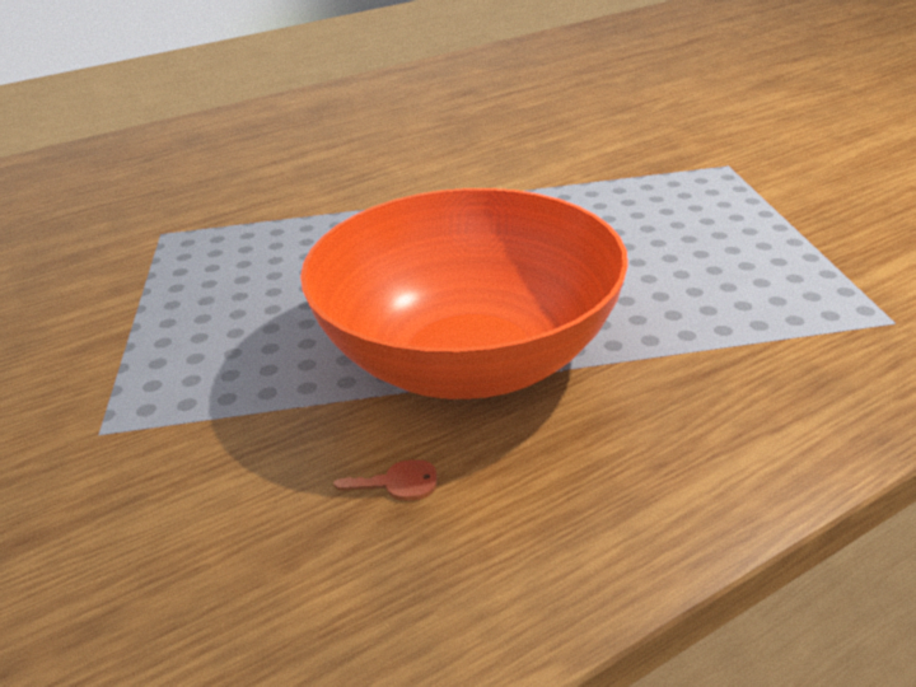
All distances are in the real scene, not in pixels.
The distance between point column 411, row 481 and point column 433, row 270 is 19.1 centimetres.
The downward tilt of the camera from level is 35°.
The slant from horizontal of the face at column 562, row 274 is 54°.
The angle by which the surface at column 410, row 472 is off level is 0°.
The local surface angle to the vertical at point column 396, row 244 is 26°.
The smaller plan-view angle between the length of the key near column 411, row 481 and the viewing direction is 89°.
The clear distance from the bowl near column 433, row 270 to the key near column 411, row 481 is 3.8 centimetres.
